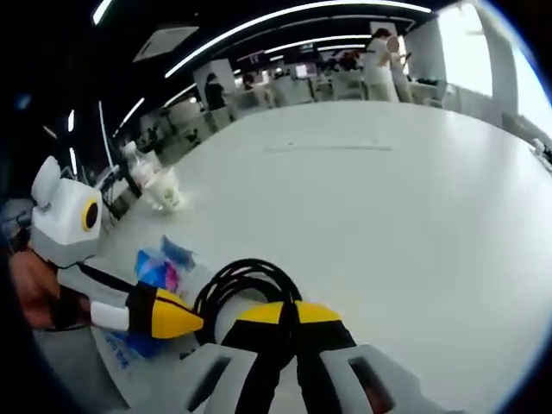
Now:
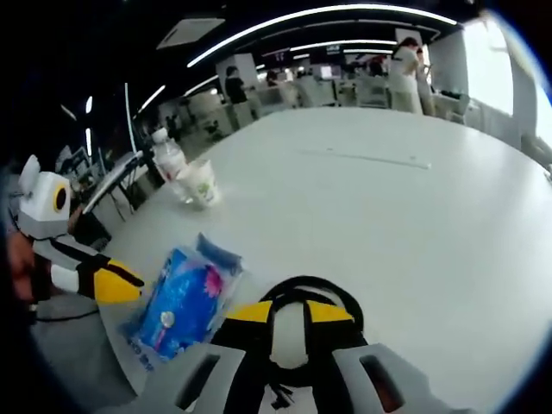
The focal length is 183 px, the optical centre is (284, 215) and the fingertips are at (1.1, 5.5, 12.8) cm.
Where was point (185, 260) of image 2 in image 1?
[148, 259]
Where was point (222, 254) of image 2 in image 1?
[178, 250]
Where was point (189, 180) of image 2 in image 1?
[156, 188]
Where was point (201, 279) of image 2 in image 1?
[162, 276]
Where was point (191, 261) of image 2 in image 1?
[153, 260]
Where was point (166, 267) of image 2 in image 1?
[135, 268]
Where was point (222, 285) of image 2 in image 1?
[177, 279]
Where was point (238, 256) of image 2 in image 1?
[189, 251]
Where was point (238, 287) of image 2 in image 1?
[193, 281]
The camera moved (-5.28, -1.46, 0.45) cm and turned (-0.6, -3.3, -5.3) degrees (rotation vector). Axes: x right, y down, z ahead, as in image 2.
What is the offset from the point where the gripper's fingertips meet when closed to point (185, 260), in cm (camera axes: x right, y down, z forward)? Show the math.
Match in image 1: (148, 259)
Lens distortion: too large to triangulate
Depth by eye ≈ 19.2 cm
Right of the camera ≈ -11.8 cm
Down from the camera ≈ 5.3 cm
Offset = (right, down, depth) - fingertips = (-11.8, 5.3, 19.2) - (1.1, 5.5, 12.8) = (-12.9, -0.2, 6.4) cm
Between the fingers? no
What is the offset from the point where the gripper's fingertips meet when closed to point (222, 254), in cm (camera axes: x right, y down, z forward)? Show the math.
Match in image 1: (178, 250)
Lens distortion: too large to triangulate
Depth by eye ≈ 20.4 cm
Right of the camera ≈ -7.3 cm
Down from the camera ≈ 4.5 cm
Offset = (right, down, depth) - fingertips = (-7.3, 4.5, 20.4) - (1.1, 5.5, 12.8) = (-8.4, -1.0, 7.6) cm
Between the fingers? no
